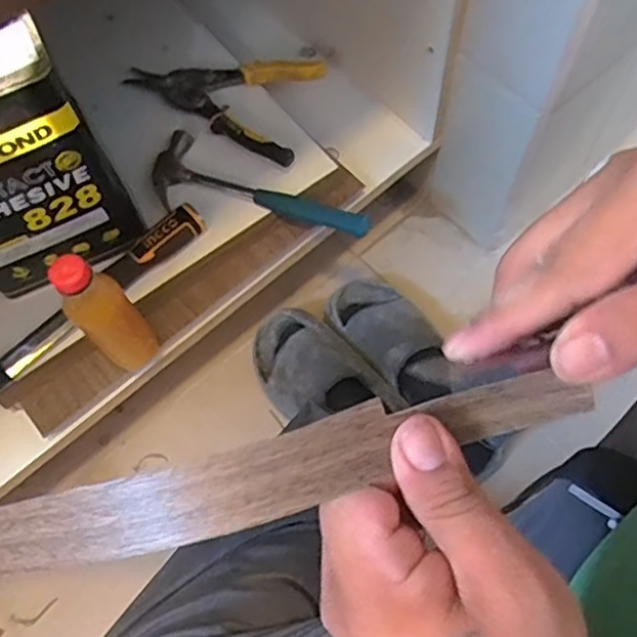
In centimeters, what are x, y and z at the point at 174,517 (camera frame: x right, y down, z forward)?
(-4.7, 6.4, 20.8)

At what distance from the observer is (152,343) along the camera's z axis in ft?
2.10

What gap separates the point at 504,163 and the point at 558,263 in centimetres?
53.2

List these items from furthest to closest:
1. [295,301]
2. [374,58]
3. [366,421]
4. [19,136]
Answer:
1. [295,301]
2. [374,58]
3. [19,136]
4. [366,421]

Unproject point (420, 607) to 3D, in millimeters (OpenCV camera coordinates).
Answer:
(31, 87, 194)

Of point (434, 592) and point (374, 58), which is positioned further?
point (374, 58)

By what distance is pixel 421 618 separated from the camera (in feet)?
0.63

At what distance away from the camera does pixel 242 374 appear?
0.83 meters

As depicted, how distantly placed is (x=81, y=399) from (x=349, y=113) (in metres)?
0.45

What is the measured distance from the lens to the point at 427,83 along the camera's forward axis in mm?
714

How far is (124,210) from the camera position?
65.2cm

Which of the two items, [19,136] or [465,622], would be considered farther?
[19,136]

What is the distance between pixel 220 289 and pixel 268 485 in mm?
525

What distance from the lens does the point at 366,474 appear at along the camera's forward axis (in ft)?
0.70

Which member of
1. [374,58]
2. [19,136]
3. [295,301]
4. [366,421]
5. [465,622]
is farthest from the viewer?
[295,301]

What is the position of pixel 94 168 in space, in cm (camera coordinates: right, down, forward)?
(-20.3, -13.6, 58.4)

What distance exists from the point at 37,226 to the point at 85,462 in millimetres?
306

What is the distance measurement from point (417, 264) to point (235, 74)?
1.105 feet

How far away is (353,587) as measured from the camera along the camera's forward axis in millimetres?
200

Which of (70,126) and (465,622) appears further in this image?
(70,126)

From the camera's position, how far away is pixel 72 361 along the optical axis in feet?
2.16

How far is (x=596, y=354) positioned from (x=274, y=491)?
0.369ft

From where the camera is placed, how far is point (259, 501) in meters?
0.20
